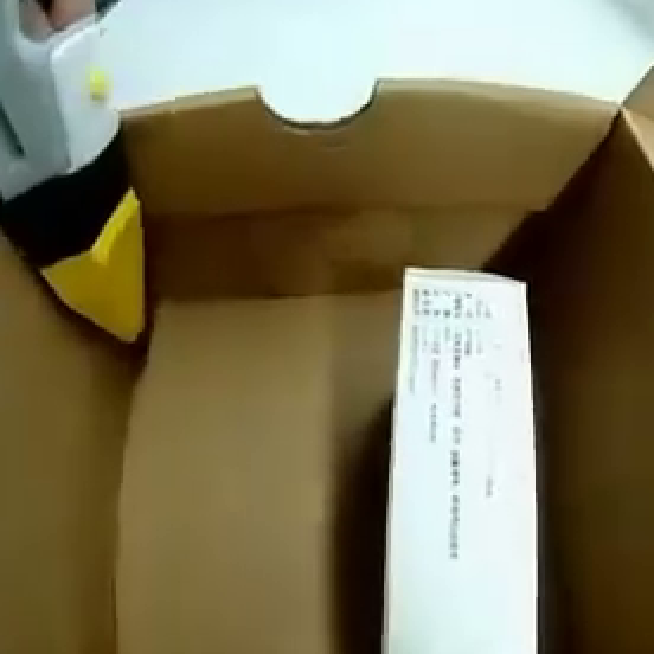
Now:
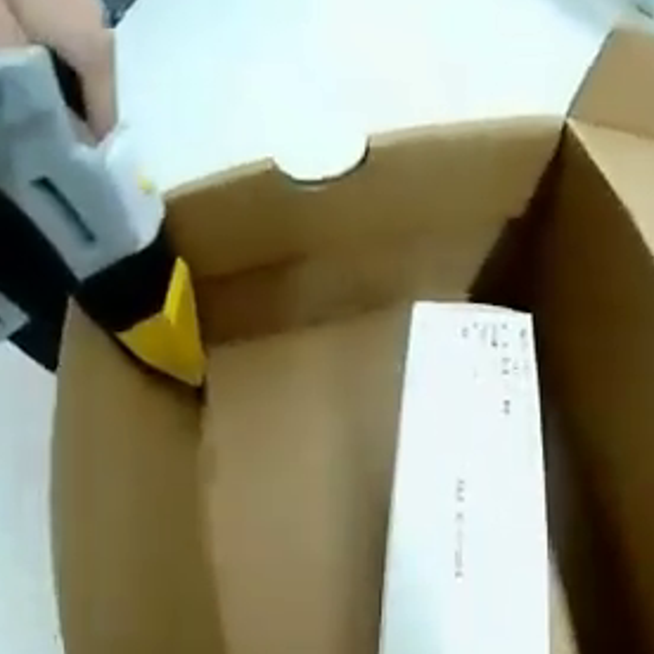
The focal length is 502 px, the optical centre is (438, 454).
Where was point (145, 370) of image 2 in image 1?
[67, 314]
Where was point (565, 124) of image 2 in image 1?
[618, 112]
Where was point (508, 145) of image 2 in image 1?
[546, 122]
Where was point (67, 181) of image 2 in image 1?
[2, 79]
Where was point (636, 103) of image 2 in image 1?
out of view
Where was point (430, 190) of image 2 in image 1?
[441, 157]
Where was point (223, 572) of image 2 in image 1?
[134, 560]
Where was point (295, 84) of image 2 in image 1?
[328, 39]
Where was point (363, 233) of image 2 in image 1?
[354, 196]
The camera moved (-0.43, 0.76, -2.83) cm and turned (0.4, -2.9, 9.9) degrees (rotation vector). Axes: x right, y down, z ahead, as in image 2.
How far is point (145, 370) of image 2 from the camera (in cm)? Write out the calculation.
Same point in image 1: (67, 314)
Lens distortion: too large to triangulate
Depth ≈ 14.6 cm
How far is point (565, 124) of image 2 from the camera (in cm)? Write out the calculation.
Same point in image 1: (618, 112)
Lens distortion: too large to triangulate
Depth ≈ 12.9 cm
